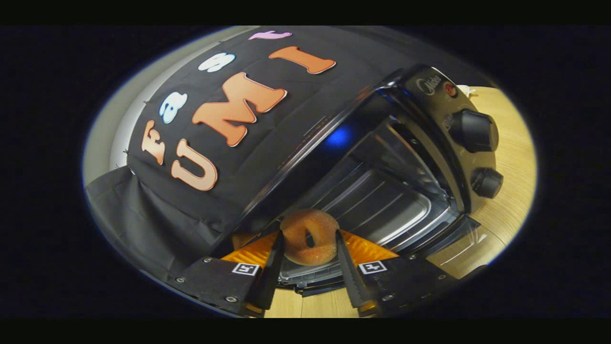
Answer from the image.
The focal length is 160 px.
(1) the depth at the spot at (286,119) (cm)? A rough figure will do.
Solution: About 52 centimeters.
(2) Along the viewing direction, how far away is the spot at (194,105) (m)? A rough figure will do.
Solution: 0.44 meters from the camera.
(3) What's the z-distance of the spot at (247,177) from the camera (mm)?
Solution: It's 619 millimeters away.
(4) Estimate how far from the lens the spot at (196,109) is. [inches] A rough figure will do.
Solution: It's about 18 inches away.
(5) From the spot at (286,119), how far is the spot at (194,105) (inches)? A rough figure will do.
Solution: It comes to 17 inches.
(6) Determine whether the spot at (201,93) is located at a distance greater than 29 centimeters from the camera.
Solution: Yes.
